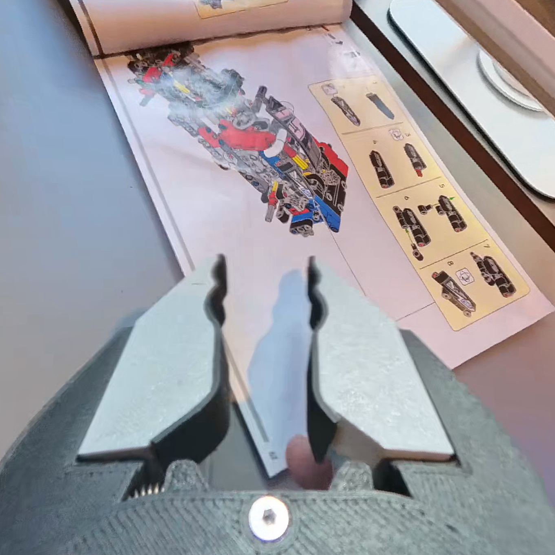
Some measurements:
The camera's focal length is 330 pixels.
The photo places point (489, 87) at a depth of 290 mm.
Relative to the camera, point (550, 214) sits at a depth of 250 mm.
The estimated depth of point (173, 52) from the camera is 216 mm.
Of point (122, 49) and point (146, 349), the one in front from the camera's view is point (146, 349).
